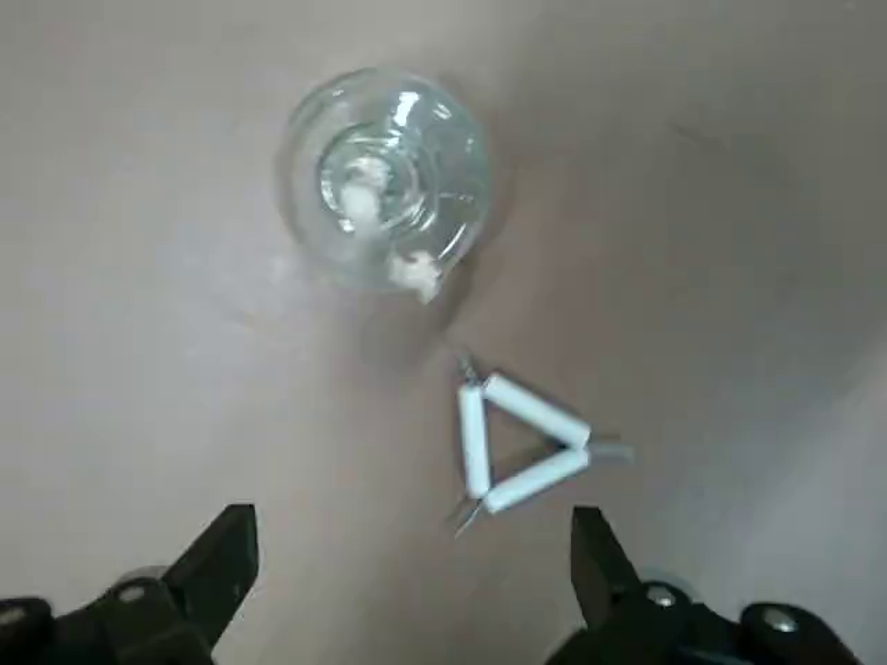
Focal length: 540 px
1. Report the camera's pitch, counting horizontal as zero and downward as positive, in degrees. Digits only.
75
